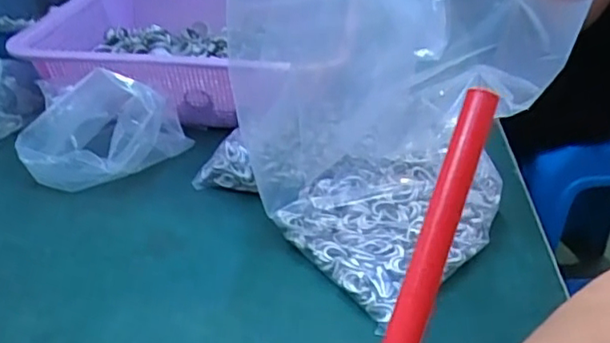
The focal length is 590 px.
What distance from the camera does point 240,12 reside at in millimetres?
667

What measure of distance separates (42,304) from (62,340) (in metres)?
0.038

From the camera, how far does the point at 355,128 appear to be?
0.468 m

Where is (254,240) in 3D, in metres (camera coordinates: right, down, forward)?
(-0.037, 0.050, 0.425)

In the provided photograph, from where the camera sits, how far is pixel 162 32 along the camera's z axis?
651mm

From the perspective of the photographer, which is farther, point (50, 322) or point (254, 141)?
point (254, 141)

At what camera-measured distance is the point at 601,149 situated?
93.5 cm

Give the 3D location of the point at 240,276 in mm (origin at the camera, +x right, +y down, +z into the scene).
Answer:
(-43, 69, 393)

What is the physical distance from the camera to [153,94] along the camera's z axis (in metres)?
0.467

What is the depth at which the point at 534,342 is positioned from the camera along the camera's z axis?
0.273 m

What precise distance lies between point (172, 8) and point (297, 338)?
0.461 meters

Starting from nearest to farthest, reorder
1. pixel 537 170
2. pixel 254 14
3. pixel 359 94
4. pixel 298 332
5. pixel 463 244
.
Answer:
1. pixel 298 332
2. pixel 463 244
3. pixel 359 94
4. pixel 254 14
5. pixel 537 170

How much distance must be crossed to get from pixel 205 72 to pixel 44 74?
158 millimetres

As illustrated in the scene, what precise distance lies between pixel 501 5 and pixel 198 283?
249 mm

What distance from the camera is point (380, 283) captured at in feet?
1.200

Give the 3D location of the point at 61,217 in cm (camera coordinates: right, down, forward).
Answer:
(-18.6, 3.5, 45.0)

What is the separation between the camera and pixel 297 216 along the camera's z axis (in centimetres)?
41.9

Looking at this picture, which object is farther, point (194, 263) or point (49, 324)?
point (194, 263)

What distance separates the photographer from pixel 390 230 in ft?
1.278

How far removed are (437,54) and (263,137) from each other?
0.169 metres

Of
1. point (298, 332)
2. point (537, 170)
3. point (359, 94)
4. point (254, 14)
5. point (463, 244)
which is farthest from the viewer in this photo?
point (537, 170)

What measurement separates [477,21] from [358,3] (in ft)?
0.227

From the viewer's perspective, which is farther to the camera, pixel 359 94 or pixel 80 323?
pixel 359 94
